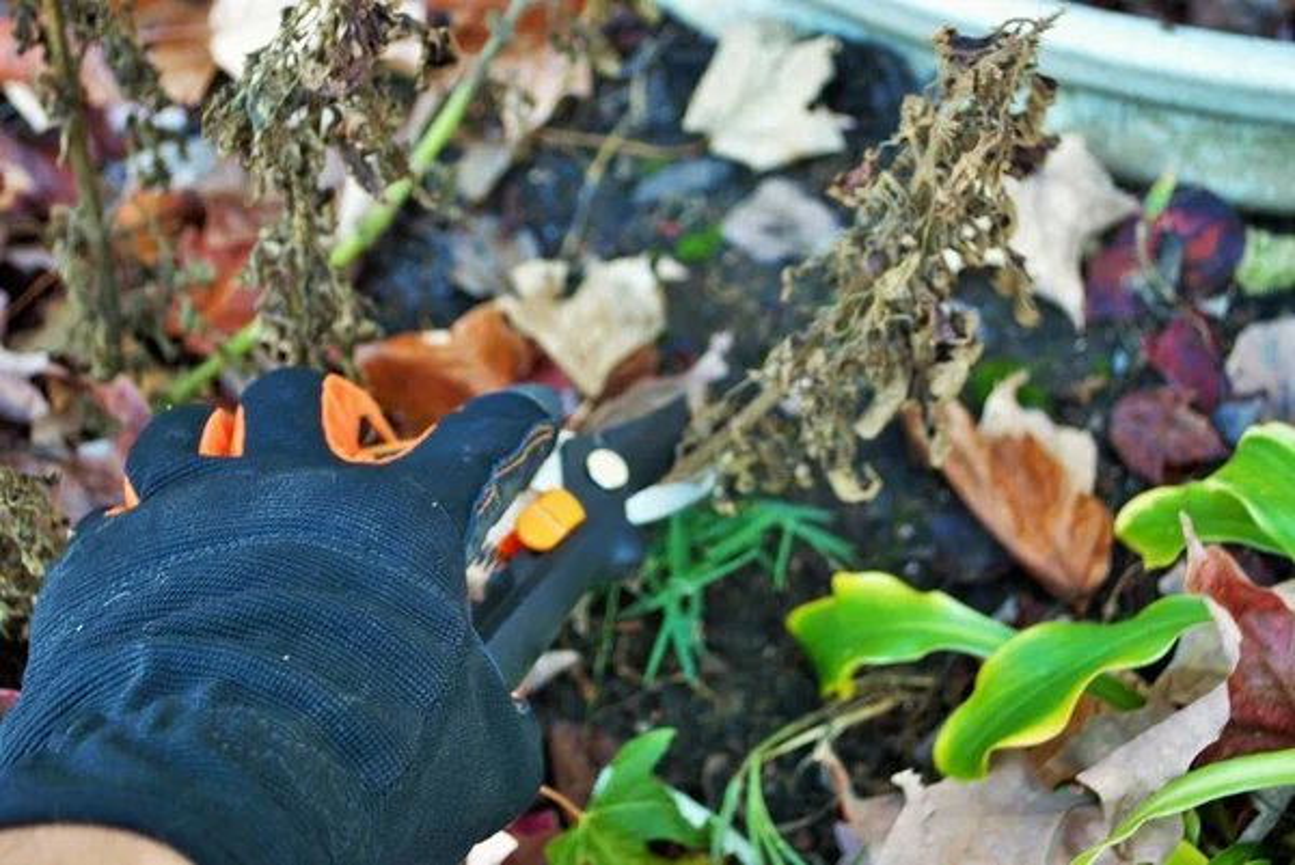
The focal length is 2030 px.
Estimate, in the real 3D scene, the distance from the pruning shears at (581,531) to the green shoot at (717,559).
about 3.1 in
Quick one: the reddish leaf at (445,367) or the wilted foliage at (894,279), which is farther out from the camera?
the reddish leaf
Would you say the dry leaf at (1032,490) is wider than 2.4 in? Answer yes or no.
no
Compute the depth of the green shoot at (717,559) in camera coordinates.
about 25.9 in
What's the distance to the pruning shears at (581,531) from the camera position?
about 23.4 in
